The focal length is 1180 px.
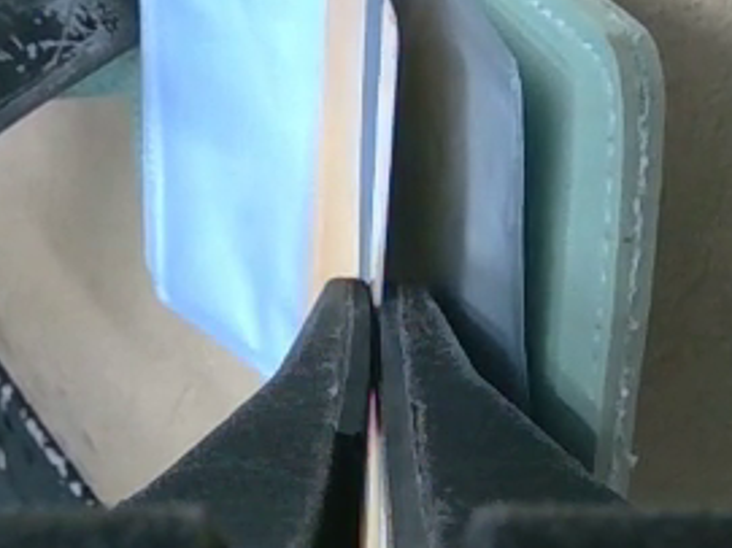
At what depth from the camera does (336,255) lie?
169mm

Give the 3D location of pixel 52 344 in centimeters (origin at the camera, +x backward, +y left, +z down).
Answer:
(-34.3, 9.0, 2.0)

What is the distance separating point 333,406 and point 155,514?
65mm

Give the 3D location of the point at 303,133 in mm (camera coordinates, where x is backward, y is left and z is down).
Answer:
(-181, 10, -22)

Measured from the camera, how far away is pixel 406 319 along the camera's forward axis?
12.6 centimetres

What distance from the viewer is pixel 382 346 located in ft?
0.403

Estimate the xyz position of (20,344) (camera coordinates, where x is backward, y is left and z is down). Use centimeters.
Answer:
(-36.7, 10.7, 2.1)

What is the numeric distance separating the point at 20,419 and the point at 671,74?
291 mm

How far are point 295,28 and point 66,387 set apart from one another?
0.635ft

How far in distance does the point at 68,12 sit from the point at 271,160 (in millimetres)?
53

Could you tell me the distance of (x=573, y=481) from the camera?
8.5cm

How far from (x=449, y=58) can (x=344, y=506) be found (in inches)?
2.97

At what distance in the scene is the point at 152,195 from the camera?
224 millimetres

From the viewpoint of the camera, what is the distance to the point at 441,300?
0.486ft

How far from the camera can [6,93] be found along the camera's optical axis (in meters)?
0.218

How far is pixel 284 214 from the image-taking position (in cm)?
19.0

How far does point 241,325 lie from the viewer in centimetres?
21.0

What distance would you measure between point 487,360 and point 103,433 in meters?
0.205
